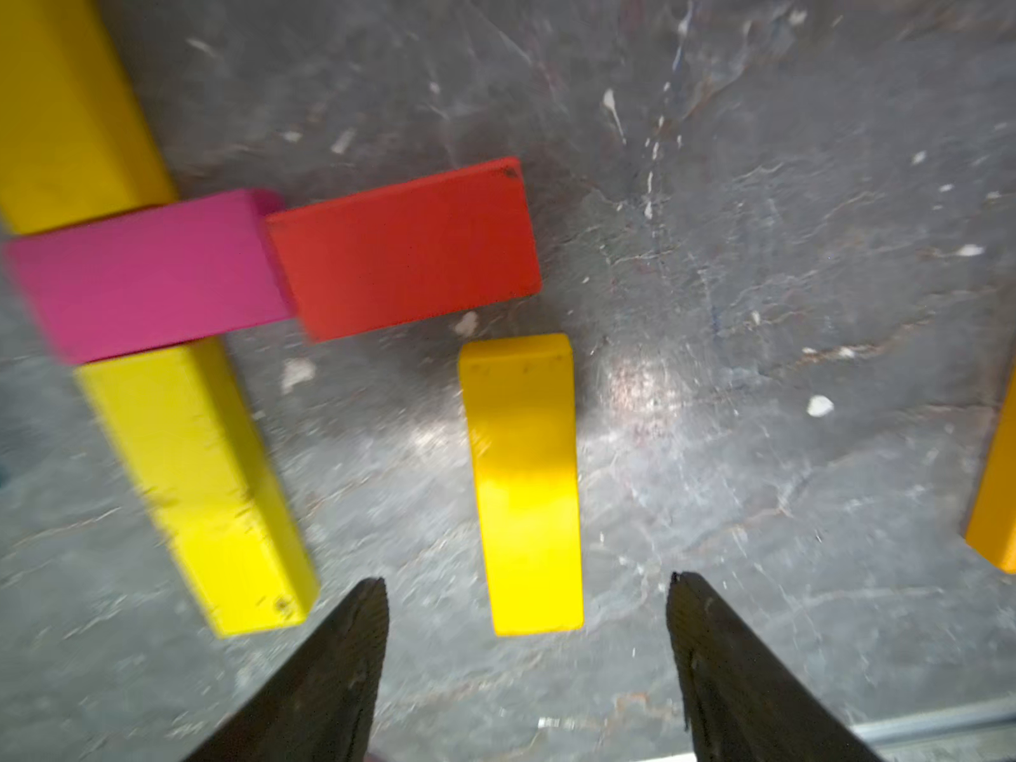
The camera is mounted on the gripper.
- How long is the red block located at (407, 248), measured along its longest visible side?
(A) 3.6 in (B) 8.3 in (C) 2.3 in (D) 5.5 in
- C
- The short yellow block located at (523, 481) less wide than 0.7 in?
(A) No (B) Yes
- A
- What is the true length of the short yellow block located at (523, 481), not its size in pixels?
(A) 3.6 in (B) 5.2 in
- A
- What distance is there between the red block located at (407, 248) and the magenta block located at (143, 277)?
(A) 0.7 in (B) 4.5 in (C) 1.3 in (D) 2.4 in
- D
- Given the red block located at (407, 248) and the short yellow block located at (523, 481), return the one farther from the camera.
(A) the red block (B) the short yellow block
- B
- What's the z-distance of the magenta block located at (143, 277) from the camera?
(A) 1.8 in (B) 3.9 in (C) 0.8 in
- B
